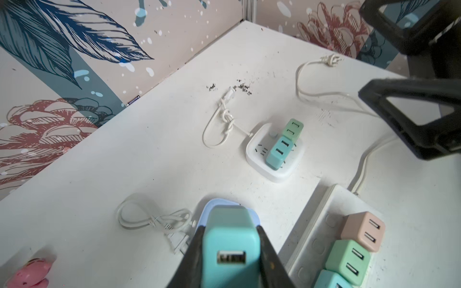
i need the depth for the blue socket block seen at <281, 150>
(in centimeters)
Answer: Roughly 26.5 cm
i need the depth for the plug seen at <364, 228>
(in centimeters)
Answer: Roughly 20.1 cm
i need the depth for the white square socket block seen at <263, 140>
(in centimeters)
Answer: Roughly 32.9 cm
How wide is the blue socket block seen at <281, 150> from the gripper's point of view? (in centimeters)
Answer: Roughly 2.7 cm
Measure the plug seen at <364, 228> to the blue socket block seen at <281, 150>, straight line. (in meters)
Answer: Roughly 0.136 m
